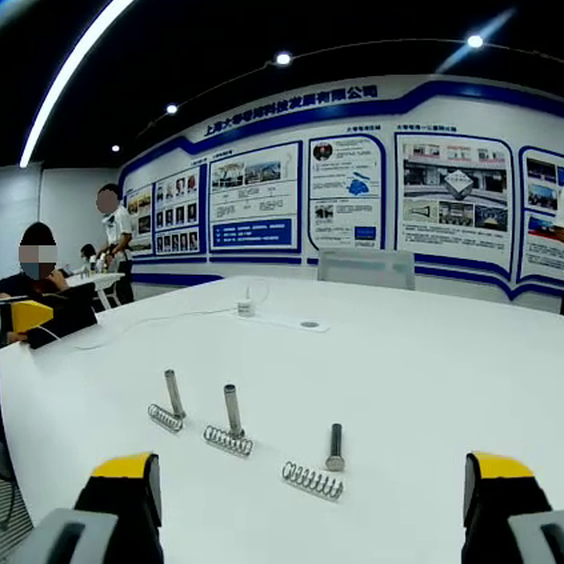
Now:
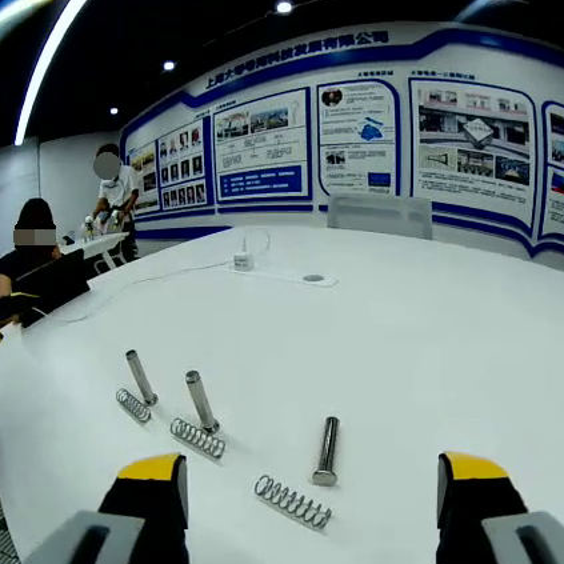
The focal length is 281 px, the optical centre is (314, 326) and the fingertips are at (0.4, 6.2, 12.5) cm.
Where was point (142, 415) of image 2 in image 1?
[174, 425]
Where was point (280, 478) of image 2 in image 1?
[301, 463]
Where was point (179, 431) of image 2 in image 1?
[211, 436]
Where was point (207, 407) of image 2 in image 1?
[237, 417]
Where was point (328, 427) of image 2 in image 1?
[334, 430]
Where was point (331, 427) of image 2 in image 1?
[336, 430]
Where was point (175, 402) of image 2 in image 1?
[204, 414]
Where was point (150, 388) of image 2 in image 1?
[180, 404]
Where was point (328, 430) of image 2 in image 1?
[334, 432]
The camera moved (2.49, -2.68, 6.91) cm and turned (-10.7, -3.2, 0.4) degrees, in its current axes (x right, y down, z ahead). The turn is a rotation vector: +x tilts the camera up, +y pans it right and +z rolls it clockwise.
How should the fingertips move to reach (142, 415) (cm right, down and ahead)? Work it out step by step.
Match in image 1: (174, 425)
Lens distortion: too large to triangulate
Depth ≈ 21.2 cm
Right of the camera ≈ -15.7 cm
Down from the camera ≈ 8.1 cm
Offset = (right, down, depth) − fingertips = (-15.7, 8.1, 21.2) − (0.4, 6.2, 12.5) = (-16.1, 1.9, 8.7) cm
Between the fingers? no
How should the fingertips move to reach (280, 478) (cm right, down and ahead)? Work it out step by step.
Match in image 1: (301, 463)
Lens distortion: significant, but it mostly cancels in the depth
Corrected for the turn = (301, 463) rotated by (10.7, 3.2, -0.4) degrees = (318, 403)
Parallax in y = 403 − 478 = -75 px
Pixels from centre = 403 − 326 = 77 px
Depth = (focal length × move down − pixels from centre × move ahead) / parallax = (281 × (-2.68) − 77 × 6.91) / (-75) = (-753.08 − 532.07) / (-75) = -1285.15 / (-75) = 17.1 cm
Right of the camera ≈ -2.3 cm
Down from the camera ≈ 10.3 cm
Offset = (right, down, depth) − fingertips = (-2.3, 10.3, 17.1) − (0.4, 6.2, 12.5) = (-2.7, 4.1, 4.6) cm
Between the fingers? no
